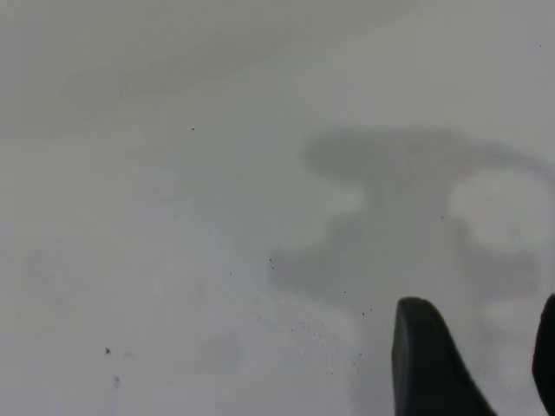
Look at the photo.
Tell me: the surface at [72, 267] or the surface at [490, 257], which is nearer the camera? the surface at [490, 257]
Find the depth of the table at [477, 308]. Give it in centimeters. 32.4 centimetres
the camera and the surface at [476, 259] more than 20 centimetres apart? yes
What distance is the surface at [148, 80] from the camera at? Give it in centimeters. 35.1 centimetres
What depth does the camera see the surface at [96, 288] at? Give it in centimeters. 37.0 centimetres
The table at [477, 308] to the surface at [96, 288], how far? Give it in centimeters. 25.1 centimetres
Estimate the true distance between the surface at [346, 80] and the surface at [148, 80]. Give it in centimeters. 13.0 centimetres
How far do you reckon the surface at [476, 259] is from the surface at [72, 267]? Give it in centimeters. 26.8 centimetres
